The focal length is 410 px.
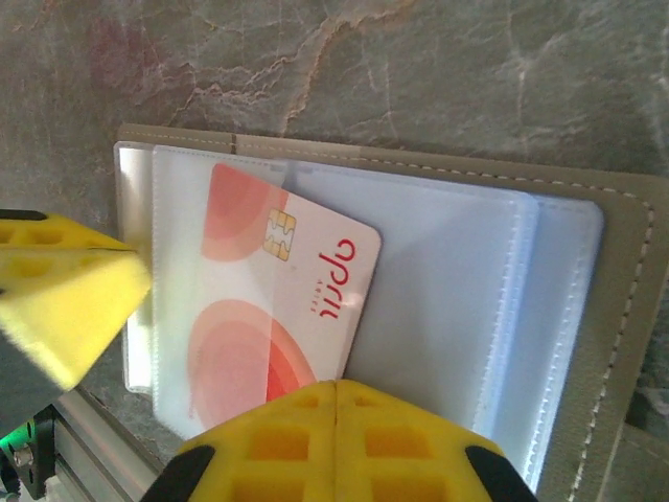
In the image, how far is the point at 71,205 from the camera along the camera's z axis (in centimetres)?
19.6

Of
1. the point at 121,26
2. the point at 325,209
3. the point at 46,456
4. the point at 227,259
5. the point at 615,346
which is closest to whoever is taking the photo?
the point at 615,346

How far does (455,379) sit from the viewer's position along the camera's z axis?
7.8 cm

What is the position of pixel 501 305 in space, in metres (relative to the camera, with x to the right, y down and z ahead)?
(0.029, 0.010, 0.072)

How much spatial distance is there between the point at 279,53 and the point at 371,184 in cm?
4.9

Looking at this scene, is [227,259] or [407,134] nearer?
[407,134]

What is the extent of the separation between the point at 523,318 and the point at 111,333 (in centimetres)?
11.3

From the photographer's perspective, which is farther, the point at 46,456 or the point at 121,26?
the point at 46,456

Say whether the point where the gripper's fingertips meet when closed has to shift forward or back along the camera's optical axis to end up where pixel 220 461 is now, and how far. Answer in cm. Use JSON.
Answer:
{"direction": "back", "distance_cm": 3.3}

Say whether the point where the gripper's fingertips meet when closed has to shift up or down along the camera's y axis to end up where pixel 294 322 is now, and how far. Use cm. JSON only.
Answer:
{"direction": "up", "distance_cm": 1.7}

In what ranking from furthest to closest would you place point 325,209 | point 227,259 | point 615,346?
point 227,259
point 325,209
point 615,346

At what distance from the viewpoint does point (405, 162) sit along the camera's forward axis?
8.8 centimetres

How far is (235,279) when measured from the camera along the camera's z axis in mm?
110

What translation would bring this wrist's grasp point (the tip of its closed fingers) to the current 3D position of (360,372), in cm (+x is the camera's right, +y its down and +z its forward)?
(0.4, -0.7, -0.2)

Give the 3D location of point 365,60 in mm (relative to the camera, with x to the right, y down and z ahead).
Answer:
(6, -42, 92)

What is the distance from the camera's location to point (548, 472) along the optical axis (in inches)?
3.04

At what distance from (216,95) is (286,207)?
0.052 m

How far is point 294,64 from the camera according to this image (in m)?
0.104

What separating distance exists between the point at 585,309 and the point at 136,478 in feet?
0.673

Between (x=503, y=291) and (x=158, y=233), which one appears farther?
(x=158, y=233)

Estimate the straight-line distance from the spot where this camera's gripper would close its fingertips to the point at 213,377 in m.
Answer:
0.048

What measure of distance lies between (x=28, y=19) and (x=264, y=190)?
0.196 m

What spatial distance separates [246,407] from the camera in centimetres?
11.4

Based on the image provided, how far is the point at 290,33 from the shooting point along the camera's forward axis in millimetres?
104

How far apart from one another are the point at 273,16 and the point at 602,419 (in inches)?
4.59

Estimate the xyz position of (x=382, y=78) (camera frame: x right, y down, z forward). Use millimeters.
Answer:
(10, -37, 90)

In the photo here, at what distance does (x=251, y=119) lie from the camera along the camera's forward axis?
0.379 feet
